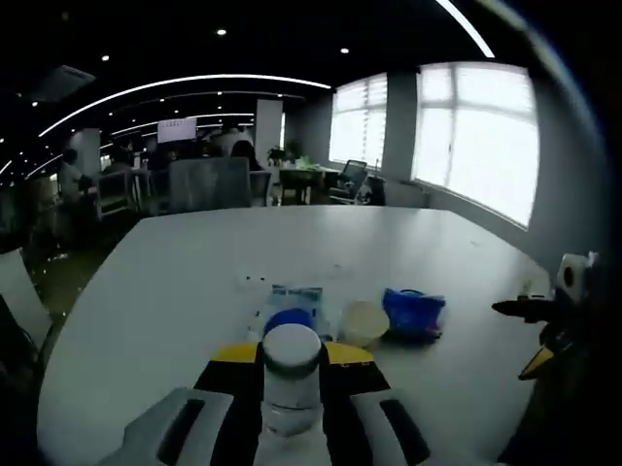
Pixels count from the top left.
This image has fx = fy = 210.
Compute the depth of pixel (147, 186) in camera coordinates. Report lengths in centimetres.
199 cm
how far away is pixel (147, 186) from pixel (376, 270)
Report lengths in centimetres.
272 cm
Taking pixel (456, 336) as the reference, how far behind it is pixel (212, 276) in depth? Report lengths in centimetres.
16 cm
